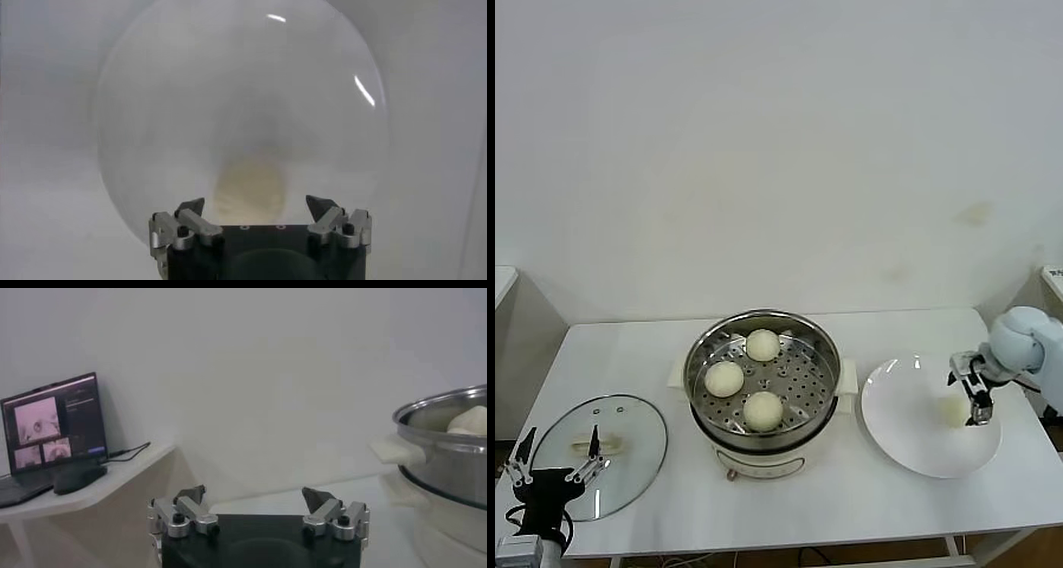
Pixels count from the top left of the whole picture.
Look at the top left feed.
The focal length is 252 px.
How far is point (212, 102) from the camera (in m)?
0.267
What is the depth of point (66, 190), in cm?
25.1
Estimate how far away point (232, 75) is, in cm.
26.8
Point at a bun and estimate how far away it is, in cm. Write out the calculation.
Position in the image: (250, 186)
Edges: (215, 191), (285, 191)
Apparent span = 285 - 215 = 70 px
Actual span ≈ 8.3 cm
Depth = focal length · actual span / apparent span = 252 · 8.3 / 70 = 29.9 cm
